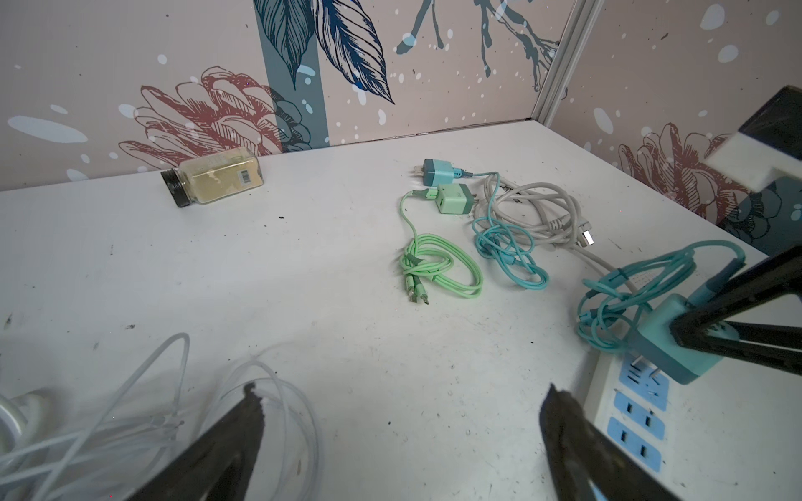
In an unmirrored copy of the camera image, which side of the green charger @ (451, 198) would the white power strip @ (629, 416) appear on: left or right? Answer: right
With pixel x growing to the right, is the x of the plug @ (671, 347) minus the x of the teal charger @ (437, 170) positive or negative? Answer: positive
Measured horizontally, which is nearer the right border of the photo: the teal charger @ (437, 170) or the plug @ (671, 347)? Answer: the plug
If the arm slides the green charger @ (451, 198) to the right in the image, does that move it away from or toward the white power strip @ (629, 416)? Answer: toward
